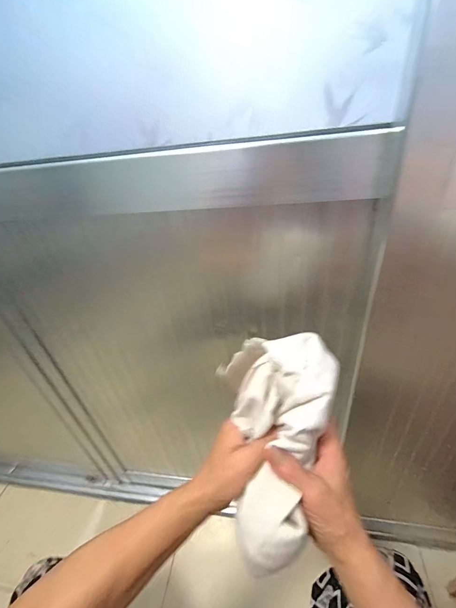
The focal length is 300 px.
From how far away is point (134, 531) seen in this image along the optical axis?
10.45 inches

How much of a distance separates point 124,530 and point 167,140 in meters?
0.398

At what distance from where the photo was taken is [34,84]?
44.5 cm

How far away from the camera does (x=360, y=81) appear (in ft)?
0.899

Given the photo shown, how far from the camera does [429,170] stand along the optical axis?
260mm

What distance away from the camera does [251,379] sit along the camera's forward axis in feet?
0.910

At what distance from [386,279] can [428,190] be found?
0.326ft

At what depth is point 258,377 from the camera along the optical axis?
275 mm

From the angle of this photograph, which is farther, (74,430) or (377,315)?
(74,430)

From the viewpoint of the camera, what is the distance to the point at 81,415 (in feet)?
2.497

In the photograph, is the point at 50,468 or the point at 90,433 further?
the point at 50,468

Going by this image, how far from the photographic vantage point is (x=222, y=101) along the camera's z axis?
0.996 ft

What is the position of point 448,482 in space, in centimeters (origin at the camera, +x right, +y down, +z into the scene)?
(41.0, 33.2, 54.8)

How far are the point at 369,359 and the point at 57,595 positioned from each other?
1.334 feet

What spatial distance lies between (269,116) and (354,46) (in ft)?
0.290

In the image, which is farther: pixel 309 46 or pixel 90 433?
pixel 90 433

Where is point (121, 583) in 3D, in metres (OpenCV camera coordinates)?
(-0.090, 0.236, 0.249)

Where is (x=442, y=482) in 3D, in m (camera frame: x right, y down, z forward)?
(0.402, 0.336, 0.552)

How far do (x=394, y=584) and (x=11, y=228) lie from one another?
2.142 ft

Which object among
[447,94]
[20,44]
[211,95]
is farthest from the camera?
[20,44]

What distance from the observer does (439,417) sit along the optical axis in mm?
461

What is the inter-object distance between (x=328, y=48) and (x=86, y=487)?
1145 mm

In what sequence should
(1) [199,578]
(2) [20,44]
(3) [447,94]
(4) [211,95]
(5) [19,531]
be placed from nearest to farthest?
(3) [447,94] → (4) [211,95] → (2) [20,44] → (1) [199,578] → (5) [19,531]
